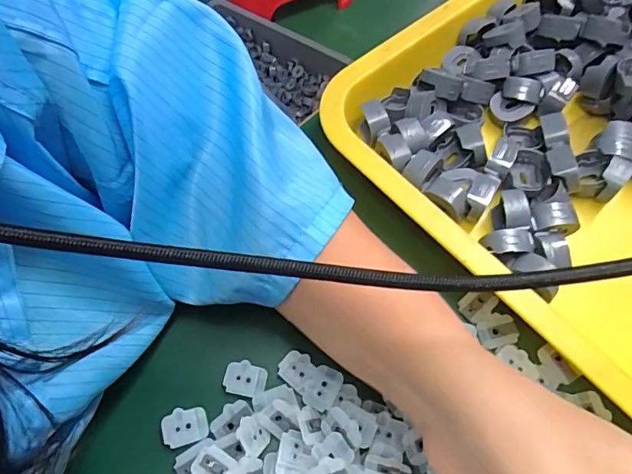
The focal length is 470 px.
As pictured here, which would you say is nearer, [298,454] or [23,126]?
[23,126]

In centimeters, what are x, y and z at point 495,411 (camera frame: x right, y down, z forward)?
(6.3, 6.1, 16.6)

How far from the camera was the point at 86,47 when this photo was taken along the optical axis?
0.644ft

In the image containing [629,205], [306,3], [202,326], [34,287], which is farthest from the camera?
[306,3]

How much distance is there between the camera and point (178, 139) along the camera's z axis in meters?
0.218

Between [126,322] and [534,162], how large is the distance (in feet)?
0.825

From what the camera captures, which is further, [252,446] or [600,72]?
[600,72]

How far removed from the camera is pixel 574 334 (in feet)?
0.748

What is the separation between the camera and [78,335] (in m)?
0.206

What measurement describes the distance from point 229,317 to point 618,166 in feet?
0.800

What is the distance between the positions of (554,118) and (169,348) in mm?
268

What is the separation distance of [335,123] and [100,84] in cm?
13.5

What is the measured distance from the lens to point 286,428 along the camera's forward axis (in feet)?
0.760

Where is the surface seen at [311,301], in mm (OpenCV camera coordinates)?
(-2, 29, 213)

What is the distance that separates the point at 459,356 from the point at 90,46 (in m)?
0.194

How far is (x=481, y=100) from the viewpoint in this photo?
0.312 m

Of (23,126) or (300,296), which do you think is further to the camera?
(300,296)

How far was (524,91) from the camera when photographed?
0.304 meters

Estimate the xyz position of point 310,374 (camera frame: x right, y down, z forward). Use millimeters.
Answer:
(-3, 72, 245)

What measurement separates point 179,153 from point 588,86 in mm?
269

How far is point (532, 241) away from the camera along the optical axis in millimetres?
263

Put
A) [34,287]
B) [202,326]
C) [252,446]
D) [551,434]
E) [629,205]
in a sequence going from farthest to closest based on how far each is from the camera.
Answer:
[629,205], [202,326], [252,446], [34,287], [551,434]

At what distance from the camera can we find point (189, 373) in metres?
0.250
